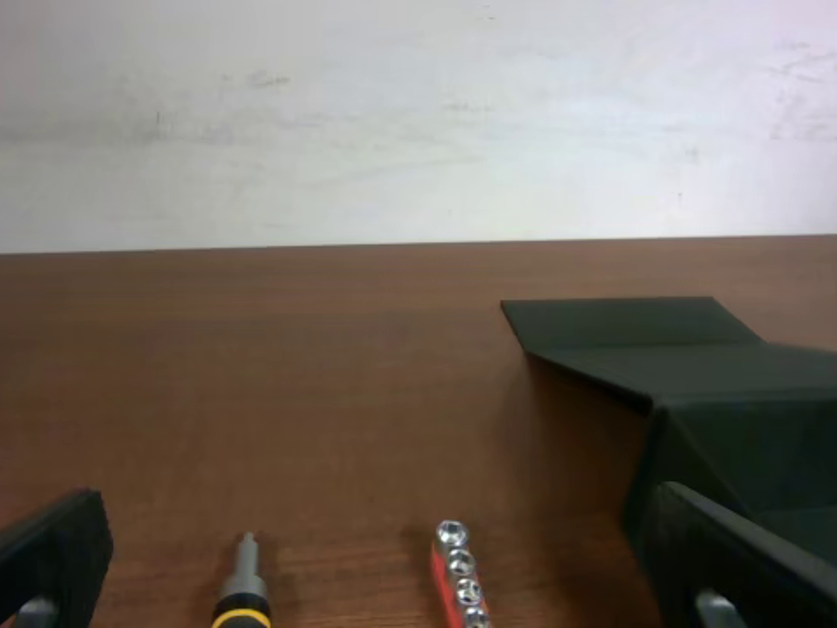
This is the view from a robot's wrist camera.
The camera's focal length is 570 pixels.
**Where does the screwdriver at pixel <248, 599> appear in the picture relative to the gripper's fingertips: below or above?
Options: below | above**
below

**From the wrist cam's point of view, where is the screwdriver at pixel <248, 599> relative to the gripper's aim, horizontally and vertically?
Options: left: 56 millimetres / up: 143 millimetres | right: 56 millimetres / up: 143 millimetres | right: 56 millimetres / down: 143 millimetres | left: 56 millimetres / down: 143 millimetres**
left: 56 millimetres / down: 143 millimetres

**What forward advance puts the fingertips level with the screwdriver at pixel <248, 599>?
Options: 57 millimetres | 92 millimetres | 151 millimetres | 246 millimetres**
92 millimetres

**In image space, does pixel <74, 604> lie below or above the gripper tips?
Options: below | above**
below

